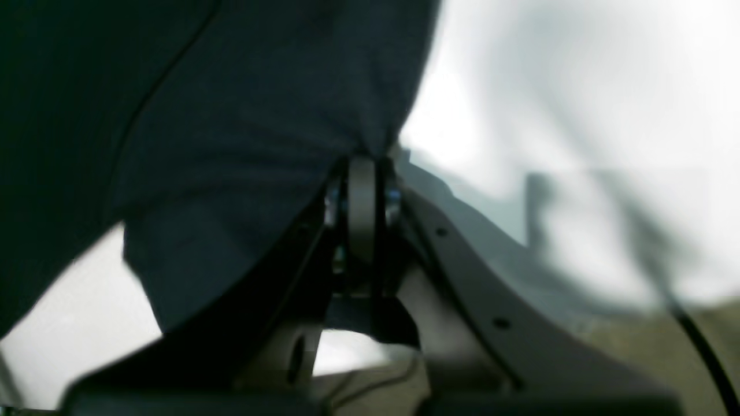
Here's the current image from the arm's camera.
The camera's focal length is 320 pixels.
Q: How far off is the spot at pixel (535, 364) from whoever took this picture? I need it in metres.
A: 0.049 m
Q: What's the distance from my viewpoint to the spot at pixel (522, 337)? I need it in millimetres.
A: 54 mm
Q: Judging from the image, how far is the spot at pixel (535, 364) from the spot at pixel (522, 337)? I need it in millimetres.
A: 6 mm
